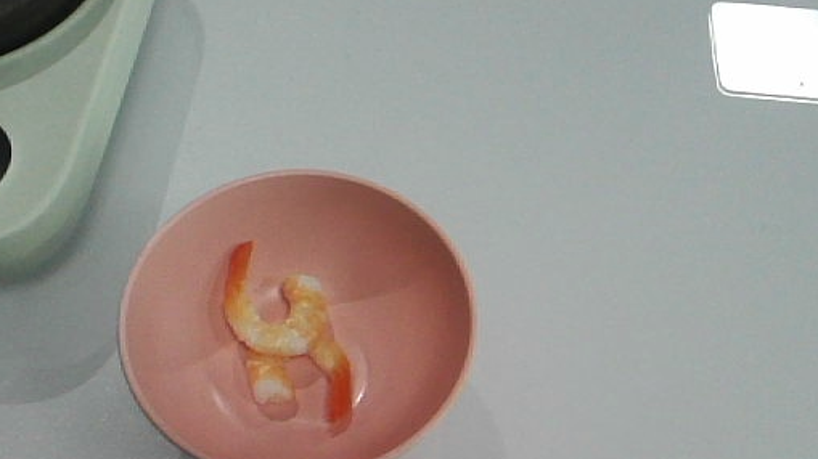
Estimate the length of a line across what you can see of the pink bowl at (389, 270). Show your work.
Physical size ≈ 13.2 cm
Edges: (119, 327), (473, 327)
Apparent size = 473 - 119 = 354 px
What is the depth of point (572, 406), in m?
0.34
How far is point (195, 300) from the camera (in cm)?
33.3
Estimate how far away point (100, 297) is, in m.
0.37
